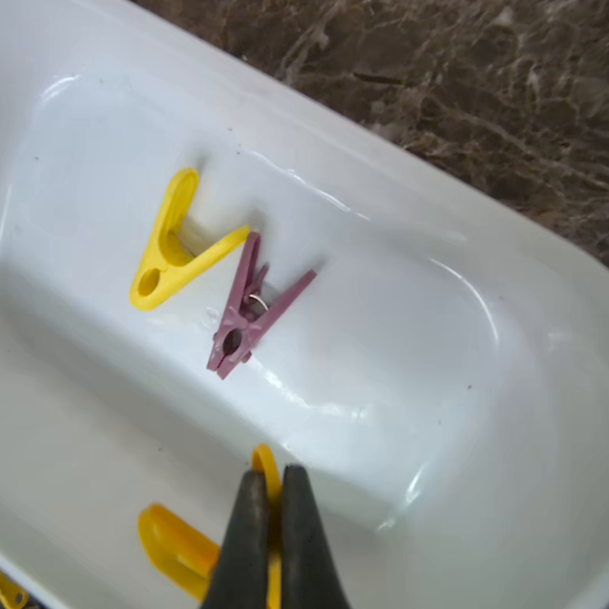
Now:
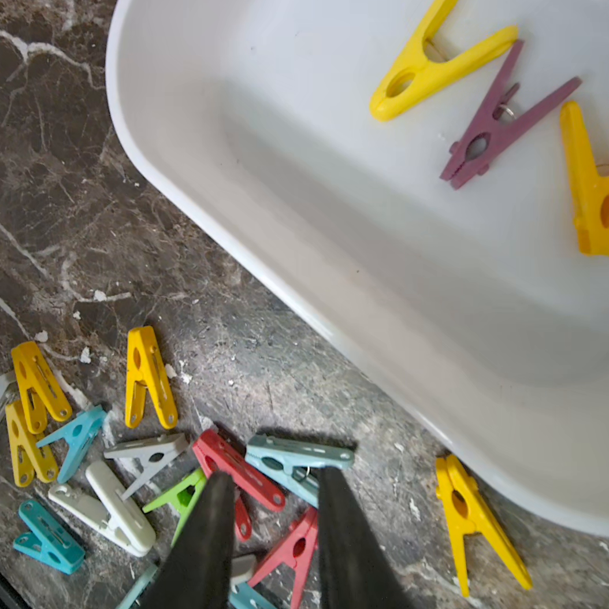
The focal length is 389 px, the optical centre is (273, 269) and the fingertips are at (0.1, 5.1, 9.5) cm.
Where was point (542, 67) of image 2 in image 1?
[284, 249]
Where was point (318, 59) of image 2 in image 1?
[81, 240]
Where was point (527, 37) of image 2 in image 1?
[264, 220]
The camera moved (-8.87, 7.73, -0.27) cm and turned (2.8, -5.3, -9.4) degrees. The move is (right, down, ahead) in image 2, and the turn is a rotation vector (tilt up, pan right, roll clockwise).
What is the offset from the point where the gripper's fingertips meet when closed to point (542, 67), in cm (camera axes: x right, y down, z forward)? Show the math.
Match in image 1: (284, 249)
Lens distortion: small
Corrected for the turn = (284, 249) rotated by (-2.8, 5.3, 9.4) degrees = (322, 273)
Shift in x = 322 - 542 = -220 px
Pixels from centre = 322 - 273 = 49 px
Depth = (focal length * move right - pixels from centre * move ahead) / shift = (389 * (-8.87) - 49 * (-0.27)) / (-220) = (-3450.43 - (-13.23)) / (-220) = -3437.2 / (-220) = 15.6 cm
Right of the camera: about 10.8 cm
Down from the camera: about -7.6 cm
From the fingertips = (right, down, depth) - fingertips = (10.8, -7.6, 15.6) - (0.1, 5.1, 9.5) = (10.7, -12.7, 6.1) cm
Between the fingers? no
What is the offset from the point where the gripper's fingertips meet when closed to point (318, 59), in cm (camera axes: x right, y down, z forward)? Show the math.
Match in image 1: (81, 240)
Lens distortion: small
Corrected for the turn = (81, 240) rotated by (-2.8, 5.3, 9.4) degrees = (130, 233)
Shift in x = 130 - 318 = -188 px
Pixels from centre = 130 - 273 = -143 px
Depth = (focal length * move right - pixels from centre * move ahead) / shift = (389 * (-8.87) - (-143) * (-0.27)) / (-188) = (-3450.43 - 38.61) / (-188) = -3489.04 / (-188) = 18.6 cm
Right of the camera: about 2.1 cm
Down from the camera: about -9.4 cm
From the fingertips = (right, down, depth) - fingertips = (2.1, -9.4, 18.6) - (0.1, 5.1, 9.5) = (2.0, -14.5, 9.1) cm
Between the fingers? no
